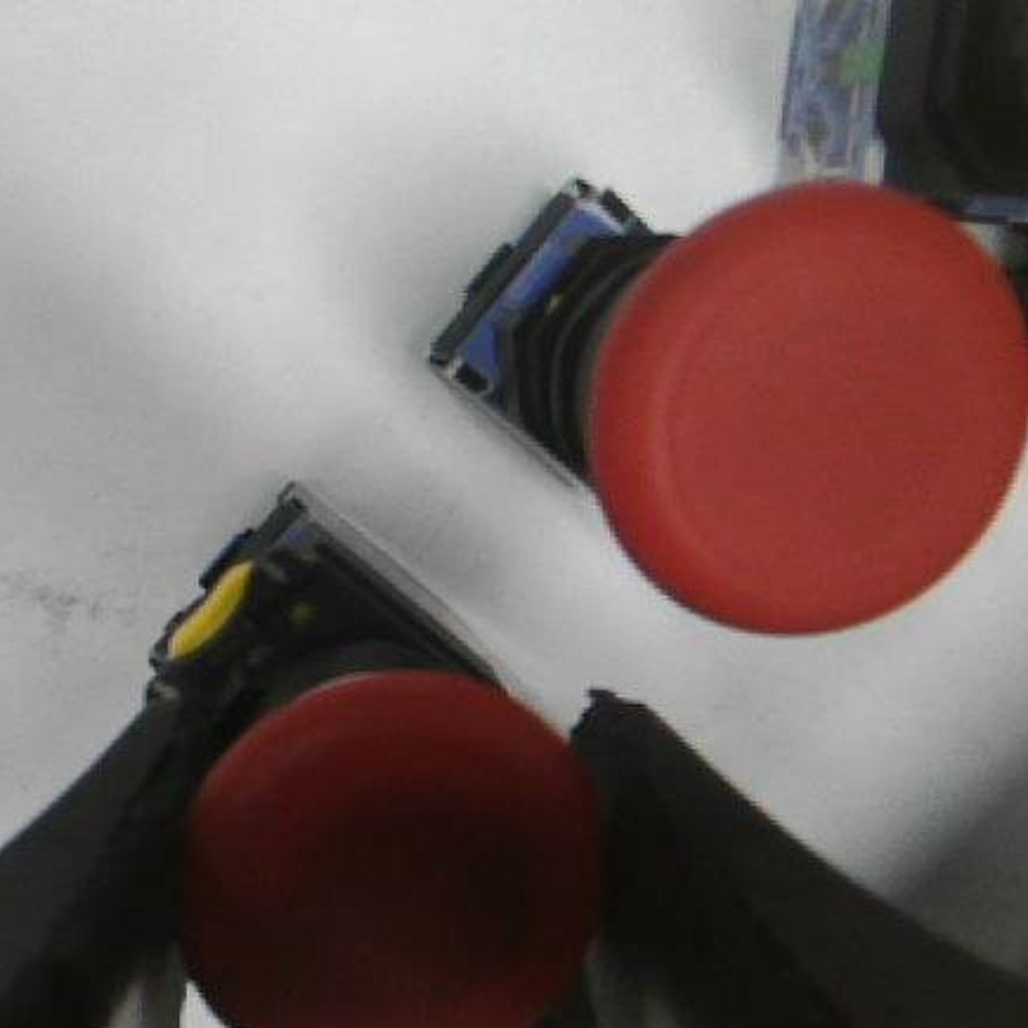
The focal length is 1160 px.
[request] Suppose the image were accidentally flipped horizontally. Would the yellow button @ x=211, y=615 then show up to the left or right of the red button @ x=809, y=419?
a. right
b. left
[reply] a
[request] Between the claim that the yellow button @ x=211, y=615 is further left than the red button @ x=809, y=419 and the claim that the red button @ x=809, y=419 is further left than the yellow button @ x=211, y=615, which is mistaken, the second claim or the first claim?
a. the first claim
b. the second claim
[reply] b
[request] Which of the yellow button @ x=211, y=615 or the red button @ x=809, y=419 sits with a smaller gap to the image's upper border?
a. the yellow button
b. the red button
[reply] b
